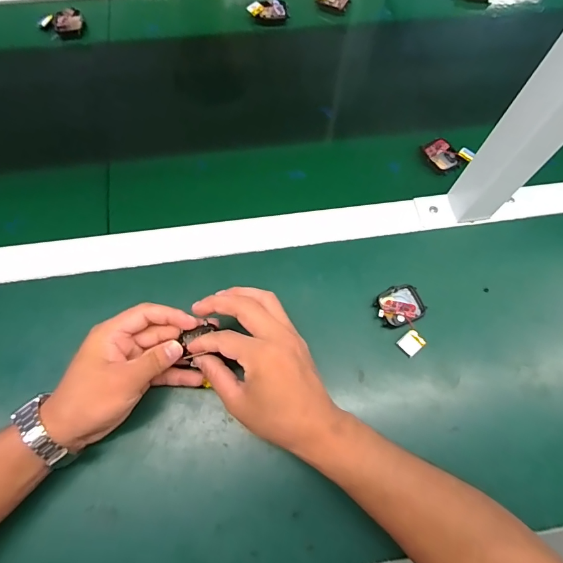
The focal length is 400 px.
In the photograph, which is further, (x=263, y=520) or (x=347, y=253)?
(x=347, y=253)

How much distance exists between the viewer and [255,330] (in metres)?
0.32

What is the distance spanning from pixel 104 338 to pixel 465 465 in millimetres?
331

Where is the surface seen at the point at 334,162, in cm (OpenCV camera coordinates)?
(6.5, -14.6, 49.0)

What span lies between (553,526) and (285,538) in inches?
8.89

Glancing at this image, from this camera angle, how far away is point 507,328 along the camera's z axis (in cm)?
40.0

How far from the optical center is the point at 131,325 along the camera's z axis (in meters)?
0.33

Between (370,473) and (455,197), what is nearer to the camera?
(370,473)

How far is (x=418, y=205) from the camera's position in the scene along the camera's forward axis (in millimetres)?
454

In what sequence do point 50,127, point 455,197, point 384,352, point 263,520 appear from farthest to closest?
point 50,127, point 455,197, point 384,352, point 263,520

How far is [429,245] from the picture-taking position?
0.43 m

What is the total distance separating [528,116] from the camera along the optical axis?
0.33 m

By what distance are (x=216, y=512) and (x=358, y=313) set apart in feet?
0.72

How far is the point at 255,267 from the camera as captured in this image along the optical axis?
42.6 cm

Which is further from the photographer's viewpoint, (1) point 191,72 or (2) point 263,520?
(1) point 191,72

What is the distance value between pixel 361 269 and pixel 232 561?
0.941ft

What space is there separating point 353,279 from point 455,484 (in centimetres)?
20.2

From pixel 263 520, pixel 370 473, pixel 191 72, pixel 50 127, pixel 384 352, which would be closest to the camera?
pixel 370 473

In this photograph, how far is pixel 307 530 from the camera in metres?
0.34

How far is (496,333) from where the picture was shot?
39.7 cm

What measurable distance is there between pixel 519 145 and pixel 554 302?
0.602 ft

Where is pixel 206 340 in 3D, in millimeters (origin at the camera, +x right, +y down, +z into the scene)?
(-61, 48, 324)

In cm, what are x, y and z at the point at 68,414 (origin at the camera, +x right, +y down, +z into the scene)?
(-15.9, 9.9, 29.8)
